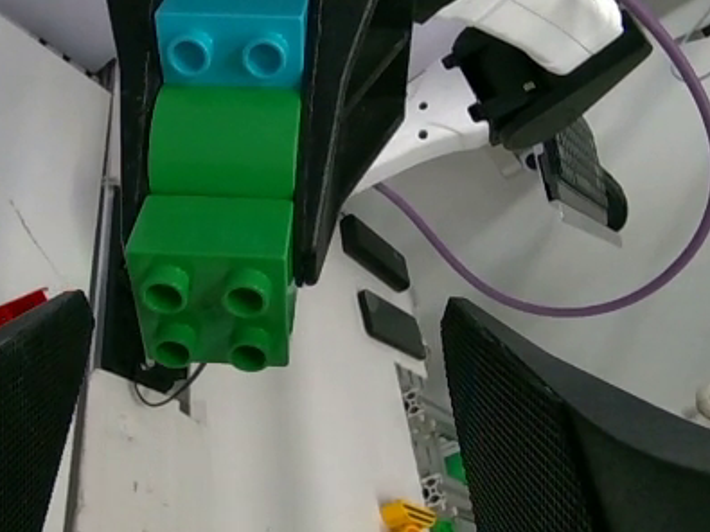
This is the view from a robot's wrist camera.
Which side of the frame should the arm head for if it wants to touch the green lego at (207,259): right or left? left
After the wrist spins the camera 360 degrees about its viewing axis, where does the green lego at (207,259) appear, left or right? left
